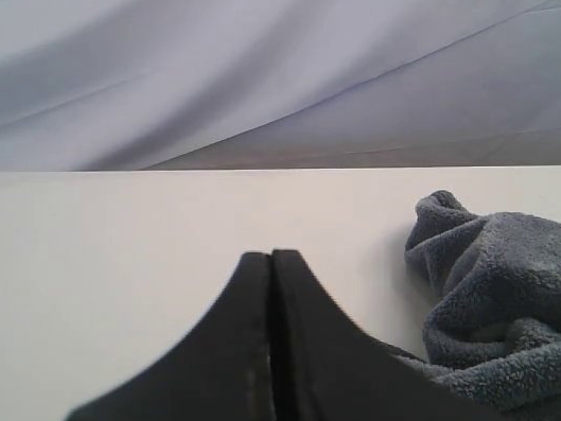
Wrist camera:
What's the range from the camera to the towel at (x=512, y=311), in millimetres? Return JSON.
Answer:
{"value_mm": 321}
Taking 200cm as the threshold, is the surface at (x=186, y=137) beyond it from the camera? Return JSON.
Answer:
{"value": false}
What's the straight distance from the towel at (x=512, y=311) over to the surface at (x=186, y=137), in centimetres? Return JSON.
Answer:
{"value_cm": 86.9}
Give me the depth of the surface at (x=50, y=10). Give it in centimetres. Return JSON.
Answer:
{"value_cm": 95.8}
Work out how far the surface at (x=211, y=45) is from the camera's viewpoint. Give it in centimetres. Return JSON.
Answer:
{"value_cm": 98.1}
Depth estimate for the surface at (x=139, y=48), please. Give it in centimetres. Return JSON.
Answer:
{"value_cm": 98.5}
